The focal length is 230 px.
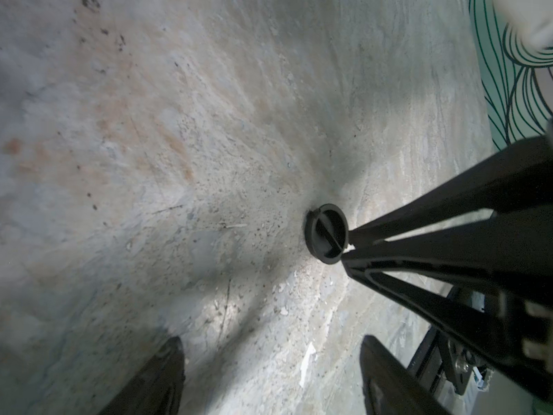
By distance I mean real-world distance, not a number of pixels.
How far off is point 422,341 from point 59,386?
0.863 feet

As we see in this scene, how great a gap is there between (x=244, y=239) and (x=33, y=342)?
0.084 meters

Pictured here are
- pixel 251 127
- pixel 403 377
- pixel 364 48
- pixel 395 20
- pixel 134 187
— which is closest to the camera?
pixel 403 377

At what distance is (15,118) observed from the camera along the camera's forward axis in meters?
0.076

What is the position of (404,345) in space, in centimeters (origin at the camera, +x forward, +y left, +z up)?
(20.5, -11.2, -11.4)

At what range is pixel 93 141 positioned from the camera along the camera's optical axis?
0.088 meters

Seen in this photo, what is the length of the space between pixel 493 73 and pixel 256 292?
580 mm

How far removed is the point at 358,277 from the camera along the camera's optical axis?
0.441 ft

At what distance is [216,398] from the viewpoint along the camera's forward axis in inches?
4.21

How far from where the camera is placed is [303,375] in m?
0.138

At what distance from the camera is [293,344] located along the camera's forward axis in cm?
13.6

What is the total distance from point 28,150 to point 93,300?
0.054 m

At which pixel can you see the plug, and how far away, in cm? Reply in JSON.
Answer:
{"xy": [327, 233], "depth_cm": 15.2}

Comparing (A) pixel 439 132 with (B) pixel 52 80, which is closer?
(B) pixel 52 80

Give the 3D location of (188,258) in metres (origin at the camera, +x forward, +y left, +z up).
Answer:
(0.105, 0.040, -0.022)

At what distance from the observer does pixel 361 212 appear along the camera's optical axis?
0.186m

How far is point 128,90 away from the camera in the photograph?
0.317 ft

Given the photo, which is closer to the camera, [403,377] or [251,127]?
[403,377]
